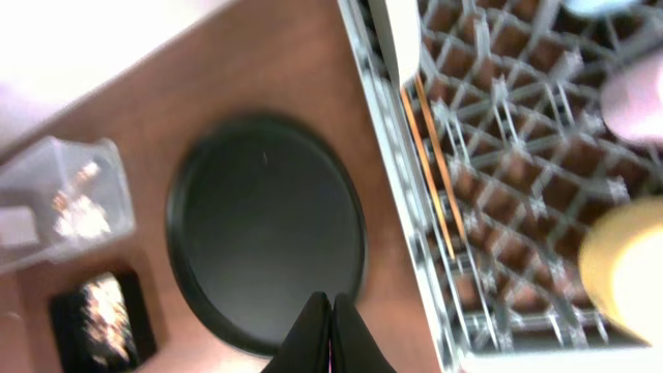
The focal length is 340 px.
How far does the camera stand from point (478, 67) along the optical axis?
36.4 cm

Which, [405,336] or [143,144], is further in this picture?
[143,144]

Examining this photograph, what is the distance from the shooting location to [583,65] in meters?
0.318

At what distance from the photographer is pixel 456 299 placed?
37.2 centimetres

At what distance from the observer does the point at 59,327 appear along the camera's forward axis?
28.45 inches

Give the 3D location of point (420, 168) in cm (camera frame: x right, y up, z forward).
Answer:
(10.5, 2.0, 38.7)

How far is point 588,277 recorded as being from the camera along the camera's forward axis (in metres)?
0.285

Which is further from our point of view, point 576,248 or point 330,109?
point 330,109

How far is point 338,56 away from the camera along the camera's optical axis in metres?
0.448

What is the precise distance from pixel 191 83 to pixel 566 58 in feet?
1.724

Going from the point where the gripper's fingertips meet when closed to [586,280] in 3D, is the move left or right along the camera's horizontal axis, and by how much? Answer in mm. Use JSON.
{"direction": "right", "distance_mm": 224}

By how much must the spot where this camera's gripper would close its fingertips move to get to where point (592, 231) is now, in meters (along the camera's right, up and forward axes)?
(0.234, -0.006, 0.201)

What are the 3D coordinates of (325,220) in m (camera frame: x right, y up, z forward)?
(-0.004, -0.047, 0.458)

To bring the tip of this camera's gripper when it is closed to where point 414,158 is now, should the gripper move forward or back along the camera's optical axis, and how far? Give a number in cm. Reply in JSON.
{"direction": "forward", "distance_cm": 29.0}

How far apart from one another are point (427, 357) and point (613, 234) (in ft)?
0.808

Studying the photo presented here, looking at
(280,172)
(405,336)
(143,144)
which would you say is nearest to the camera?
(405,336)

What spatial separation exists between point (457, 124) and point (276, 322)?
37.4 cm

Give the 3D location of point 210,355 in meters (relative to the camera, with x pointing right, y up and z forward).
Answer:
(-0.200, -0.290, 0.569)

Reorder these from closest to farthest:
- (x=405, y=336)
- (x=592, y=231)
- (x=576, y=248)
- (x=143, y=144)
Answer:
1. (x=592, y=231)
2. (x=576, y=248)
3. (x=405, y=336)
4. (x=143, y=144)

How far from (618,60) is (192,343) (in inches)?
27.53

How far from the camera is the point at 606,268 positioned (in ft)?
0.858

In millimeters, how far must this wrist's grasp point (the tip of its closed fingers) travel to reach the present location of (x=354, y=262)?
355

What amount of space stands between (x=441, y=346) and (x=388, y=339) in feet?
0.453

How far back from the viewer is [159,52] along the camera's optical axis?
598mm

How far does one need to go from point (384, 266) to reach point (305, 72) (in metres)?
0.286

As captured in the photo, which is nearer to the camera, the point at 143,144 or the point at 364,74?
the point at 364,74

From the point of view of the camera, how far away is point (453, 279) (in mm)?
375
